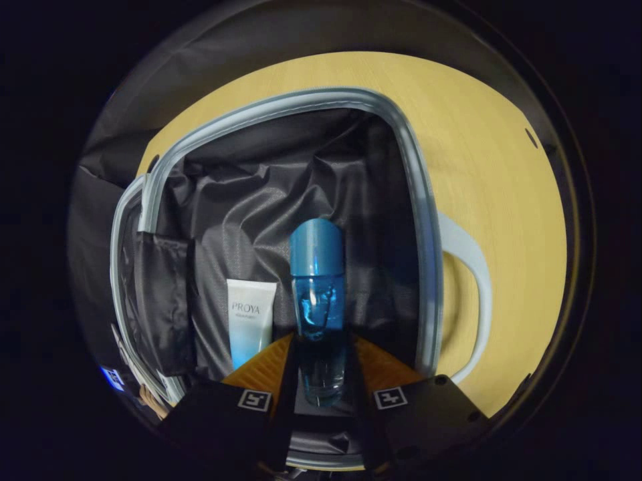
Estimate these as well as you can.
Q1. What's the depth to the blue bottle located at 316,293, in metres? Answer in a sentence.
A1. The scene depth at the blue bottle located at 316,293 is 0.126 m.

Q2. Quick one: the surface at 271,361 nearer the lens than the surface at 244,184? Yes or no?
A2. yes

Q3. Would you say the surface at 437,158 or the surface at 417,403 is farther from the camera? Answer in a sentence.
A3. As for the surface at 437,158 and the surface at 417,403, the farther away is the surface at 437,158.

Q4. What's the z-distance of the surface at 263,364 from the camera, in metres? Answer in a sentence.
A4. The z-distance from the camera to the surface at 263,364 is 0.101 m.

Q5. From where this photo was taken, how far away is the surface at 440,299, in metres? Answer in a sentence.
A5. The camera sees the surface at 440,299 at a depth of 0.103 m.

